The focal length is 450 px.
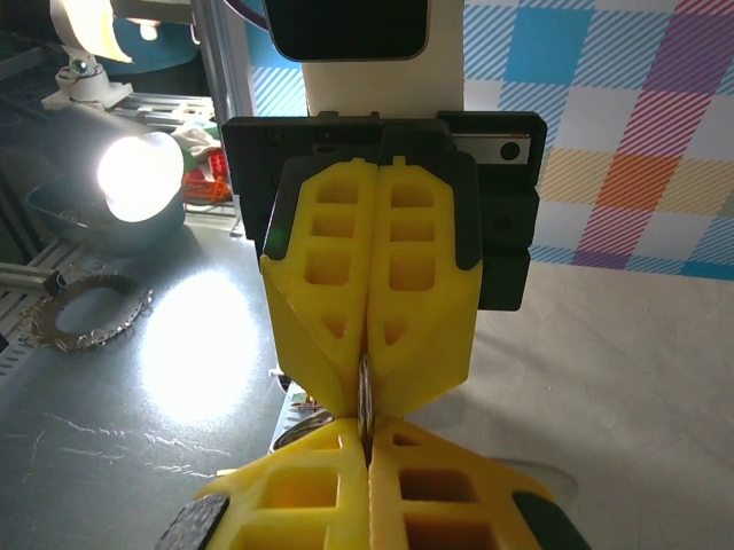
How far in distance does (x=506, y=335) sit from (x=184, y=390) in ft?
1.338

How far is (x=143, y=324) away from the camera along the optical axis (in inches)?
23.59

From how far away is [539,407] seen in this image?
51.1 centimetres

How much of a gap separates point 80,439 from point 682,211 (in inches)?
33.73

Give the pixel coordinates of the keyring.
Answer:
(367, 400)

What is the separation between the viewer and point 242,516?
5.9 cm

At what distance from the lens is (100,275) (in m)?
0.666

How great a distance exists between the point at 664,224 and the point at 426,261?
755 mm

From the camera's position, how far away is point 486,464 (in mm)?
71

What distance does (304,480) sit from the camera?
7.2 cm

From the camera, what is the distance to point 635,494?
0.439 m

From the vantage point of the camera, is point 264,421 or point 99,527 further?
point 264,421

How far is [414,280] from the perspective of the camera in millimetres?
102

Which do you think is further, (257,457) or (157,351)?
(157,351)

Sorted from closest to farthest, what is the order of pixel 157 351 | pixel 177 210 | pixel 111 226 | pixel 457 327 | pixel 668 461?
pixel 457 327, pixel 668 461, pixel 157 351, pixel 111 226, pixel 177 210

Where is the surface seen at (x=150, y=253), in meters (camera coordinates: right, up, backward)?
(-0.335, 0.036, -0.713)

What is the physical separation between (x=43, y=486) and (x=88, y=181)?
1.115ft

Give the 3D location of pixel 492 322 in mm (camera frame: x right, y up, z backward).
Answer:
(177, -62, -609)
